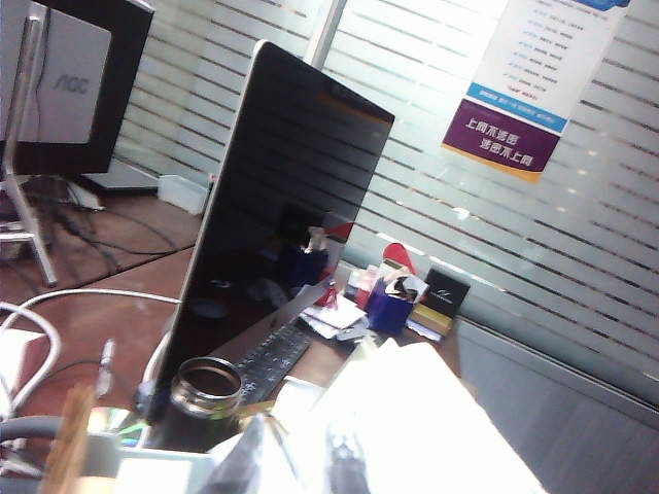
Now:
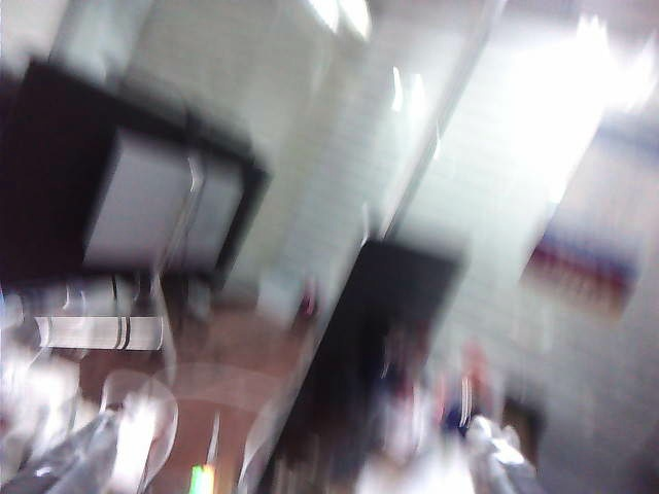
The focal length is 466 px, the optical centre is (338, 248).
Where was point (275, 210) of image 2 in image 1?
[170, 85]
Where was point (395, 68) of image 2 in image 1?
out of view
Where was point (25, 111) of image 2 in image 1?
out of view
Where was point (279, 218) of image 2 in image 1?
[176, 95]
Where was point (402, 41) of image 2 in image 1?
out of view
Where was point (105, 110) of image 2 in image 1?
out of view
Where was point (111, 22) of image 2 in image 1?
out of view
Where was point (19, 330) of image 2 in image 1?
out of view
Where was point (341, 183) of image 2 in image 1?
[246, 49]
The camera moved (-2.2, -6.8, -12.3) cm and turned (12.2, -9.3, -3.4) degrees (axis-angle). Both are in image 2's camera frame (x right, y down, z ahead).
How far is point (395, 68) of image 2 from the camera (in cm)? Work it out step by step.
In image 1: out of view, so can't triangulate
Depth ≈ 172.7 cm
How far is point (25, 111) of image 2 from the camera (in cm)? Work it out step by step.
In image 1: out of view, so can't triangulate
Depth ≈ 70.5 cm
